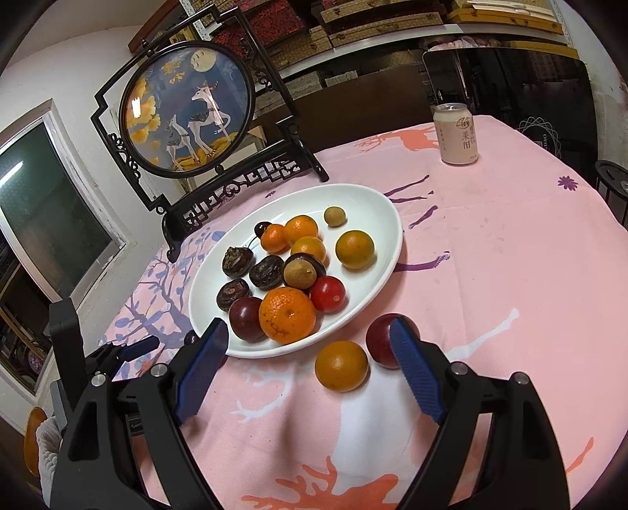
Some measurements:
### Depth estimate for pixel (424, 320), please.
Looks like 6.5 in.

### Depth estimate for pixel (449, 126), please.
Looks like 10.3 in.

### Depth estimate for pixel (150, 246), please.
Looks like 47.5 in.

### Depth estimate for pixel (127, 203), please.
Looks like 42.1 in.

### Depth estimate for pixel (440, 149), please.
Looks like 12.2 in.

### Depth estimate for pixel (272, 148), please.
Looks like 18.1 in.

